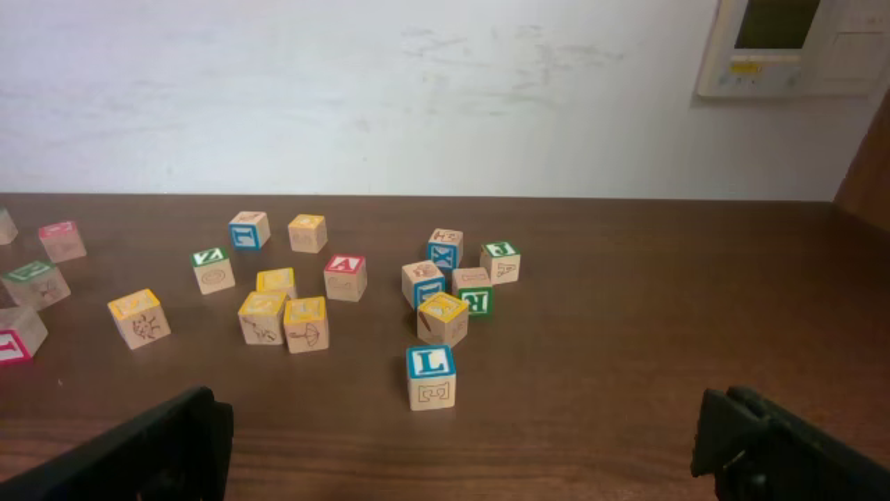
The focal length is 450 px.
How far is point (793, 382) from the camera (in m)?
0.335
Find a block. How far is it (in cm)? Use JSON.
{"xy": [136, 312], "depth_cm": 34.9}
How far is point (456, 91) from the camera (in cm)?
56.6
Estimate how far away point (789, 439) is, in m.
0.067
